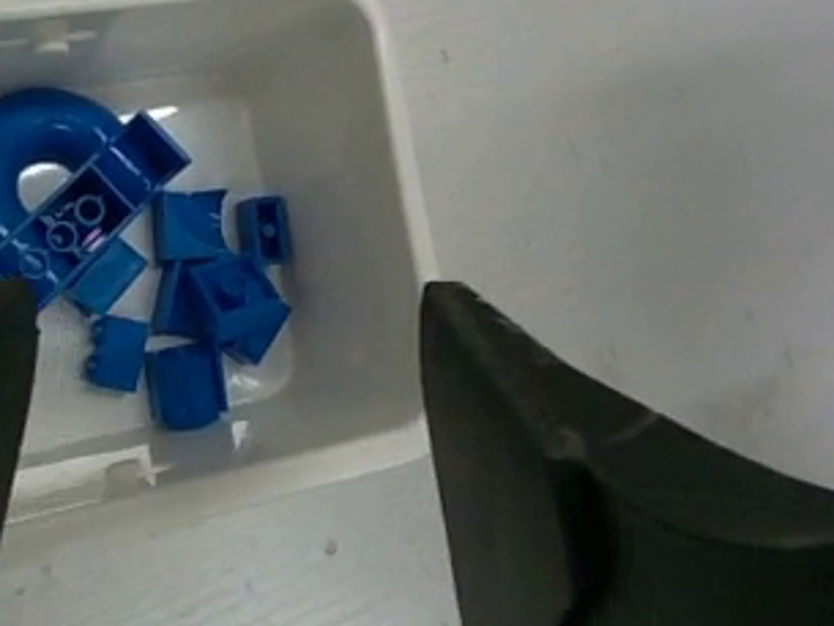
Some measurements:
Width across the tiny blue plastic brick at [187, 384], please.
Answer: Somewhere near 0.017 metres.
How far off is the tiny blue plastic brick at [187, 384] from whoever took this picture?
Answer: Close to 0.239 metres.
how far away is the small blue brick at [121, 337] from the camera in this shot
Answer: It's roughly 0.237 metres from the lens.
